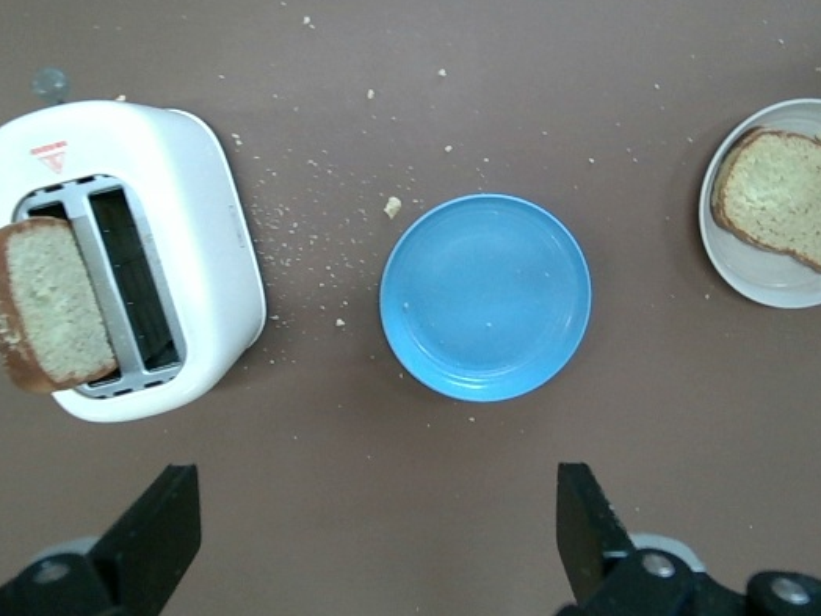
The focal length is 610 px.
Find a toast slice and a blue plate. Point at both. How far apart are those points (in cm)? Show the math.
Toast slice: at (32, 279), depth ≈ 35.1 cm
Blue plate: at (484, 295), depth ≈ 58.2 cm
Difference across the image ≈ 29.0 cm
Depth difference = 58.2 - 35.1 = 23.1 cm
Distance = sqrt(difference across the image^2 + depth difference^2) = sqrt(29.0^2 + 23.1^2) = 37.1 cm
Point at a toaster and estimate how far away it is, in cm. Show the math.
Pixel: (137, 176)
Edges: (78, 103), (173, 408)
Apparent span = sqrt((173 - 78)^2 + (408 - 103)^2) = 319 px
True span ≈ 21.5 cm
Distance from the camera = focal length * true span / apparent span = 610 * 21.5 / 319 = 41.1 cm
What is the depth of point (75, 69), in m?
0.54
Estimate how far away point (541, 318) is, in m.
0.58
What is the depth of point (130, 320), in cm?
42.9
